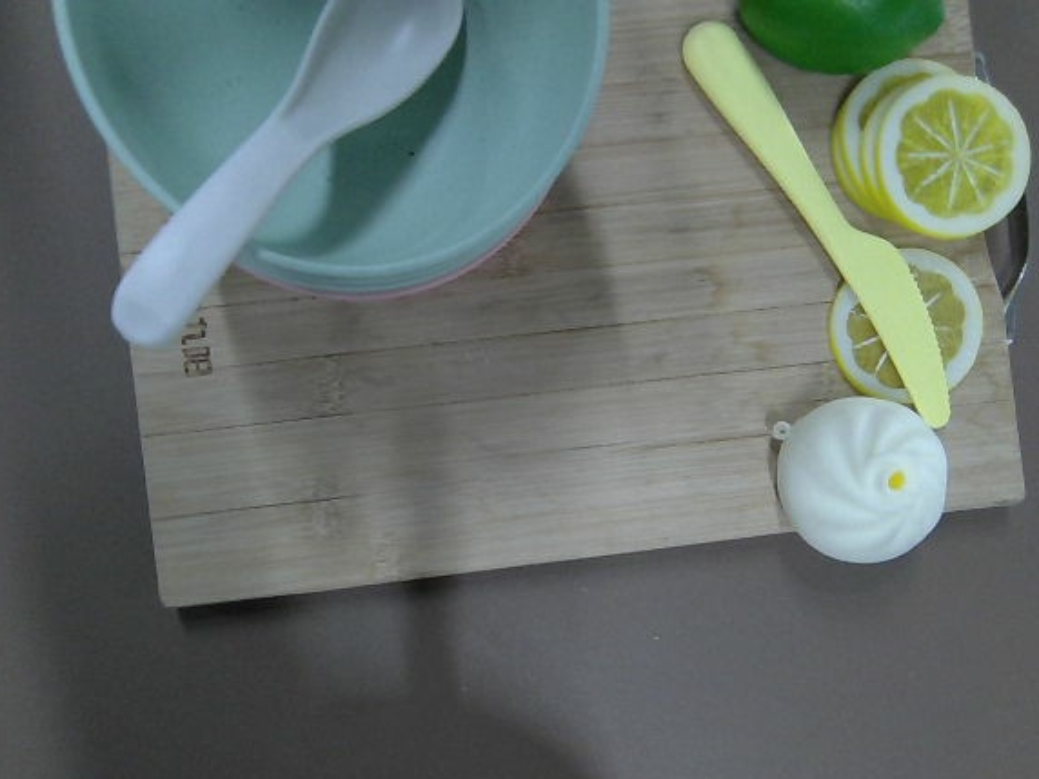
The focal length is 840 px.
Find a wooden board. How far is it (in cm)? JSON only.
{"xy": [567, 404], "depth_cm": 32.0}
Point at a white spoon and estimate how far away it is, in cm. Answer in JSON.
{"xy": [375, 49], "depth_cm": 24.9}
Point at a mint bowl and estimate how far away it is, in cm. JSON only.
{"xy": [422, 191], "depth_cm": 26.1}
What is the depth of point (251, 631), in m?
0.320
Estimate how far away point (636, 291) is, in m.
0.321
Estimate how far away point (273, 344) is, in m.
0.313
